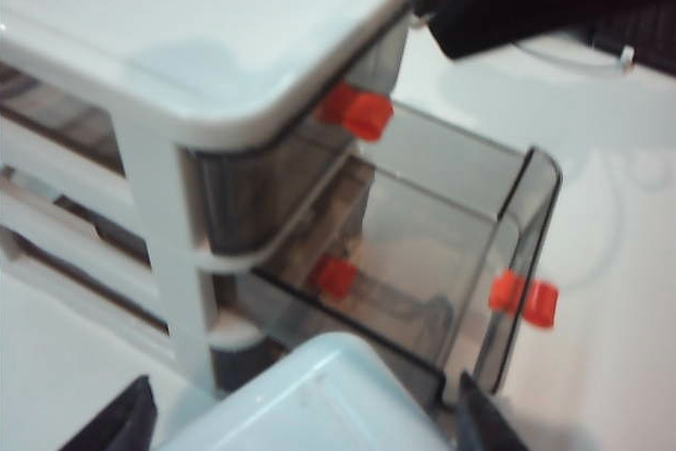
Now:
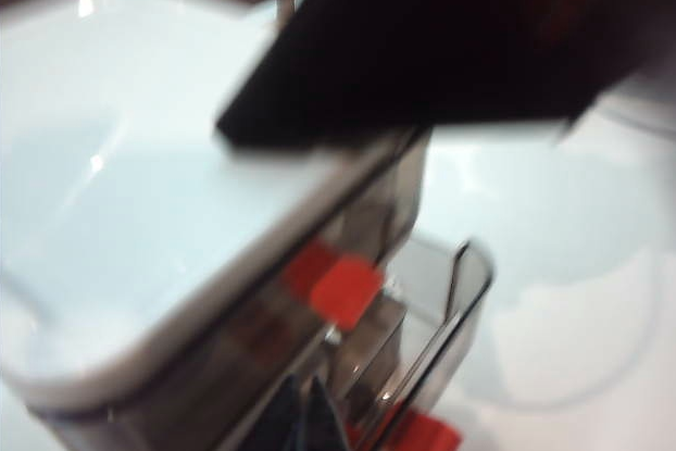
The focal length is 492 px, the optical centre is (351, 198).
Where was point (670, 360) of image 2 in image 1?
[556, 227]
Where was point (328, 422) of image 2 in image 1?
on the gripper
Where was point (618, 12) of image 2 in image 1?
out of view
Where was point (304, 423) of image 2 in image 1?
on the gripper
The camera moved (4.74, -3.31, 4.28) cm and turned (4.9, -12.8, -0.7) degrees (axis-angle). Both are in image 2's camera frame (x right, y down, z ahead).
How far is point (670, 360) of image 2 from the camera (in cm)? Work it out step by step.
In image 1: (556, 227)
Lens distortion: small
Without the rotation = (556, 227) rotated by (-4.9, 12.8, 0.7) degrees = (703, 280)
Parallax in y = 280 - 360 = -80 px
Pixels from centre = 280 - 198 = 82 px
Depth = (focal length * move down - pixels from centre * move ahead) / parallax = (492 * (-3.31) - 82 * 4.28) / (-80) = (-1628.52 - 350.96) / (-80) = -1979.48 / (-80) = 24.7 cm
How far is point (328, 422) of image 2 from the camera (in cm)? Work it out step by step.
In image 1: it moves with the camera, so can't triangulate
Estimated depth ≈ 8.1 cm
